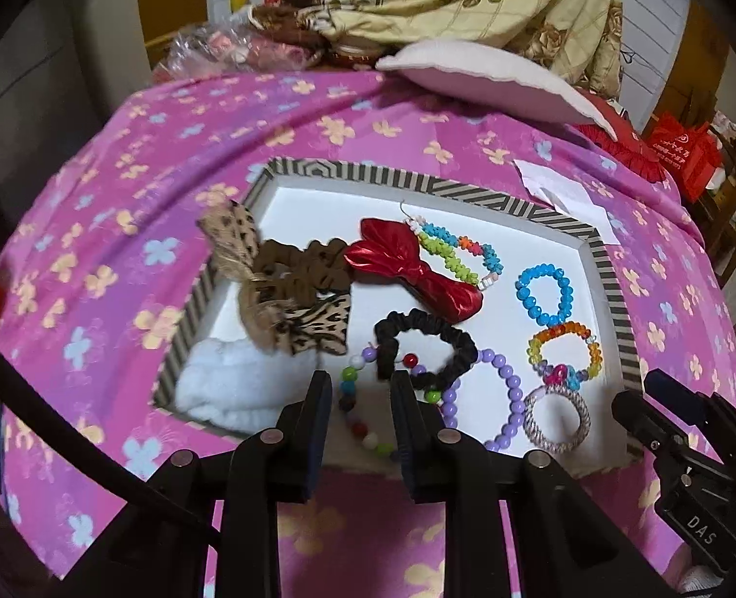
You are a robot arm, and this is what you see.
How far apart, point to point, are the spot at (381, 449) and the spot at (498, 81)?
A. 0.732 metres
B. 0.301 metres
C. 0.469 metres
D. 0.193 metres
C.
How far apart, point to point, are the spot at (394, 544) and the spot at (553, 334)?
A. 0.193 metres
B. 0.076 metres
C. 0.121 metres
A.
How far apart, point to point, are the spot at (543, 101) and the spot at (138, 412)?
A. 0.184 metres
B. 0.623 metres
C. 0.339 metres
B.
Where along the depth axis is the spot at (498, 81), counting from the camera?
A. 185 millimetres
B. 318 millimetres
B.
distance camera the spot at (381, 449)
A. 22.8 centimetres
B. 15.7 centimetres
B.
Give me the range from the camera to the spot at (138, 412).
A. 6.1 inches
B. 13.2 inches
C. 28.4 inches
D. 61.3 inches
A.
